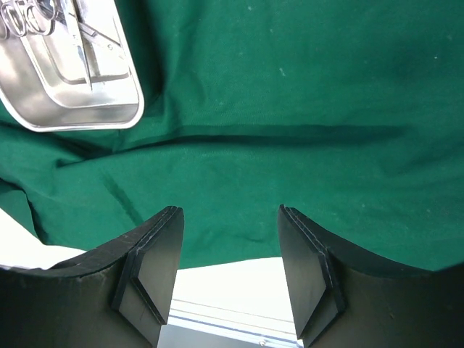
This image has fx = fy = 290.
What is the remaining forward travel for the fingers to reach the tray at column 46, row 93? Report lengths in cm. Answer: Estimated 17 centimeters.
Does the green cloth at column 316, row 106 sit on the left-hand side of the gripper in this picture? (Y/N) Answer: N
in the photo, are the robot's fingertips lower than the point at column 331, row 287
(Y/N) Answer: N.
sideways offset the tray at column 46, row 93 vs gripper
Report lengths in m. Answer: Should be 0.19 meters left.
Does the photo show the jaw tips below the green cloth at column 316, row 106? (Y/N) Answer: Y.
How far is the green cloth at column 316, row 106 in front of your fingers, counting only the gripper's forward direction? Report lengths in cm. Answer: Looks like 10 centimeters.
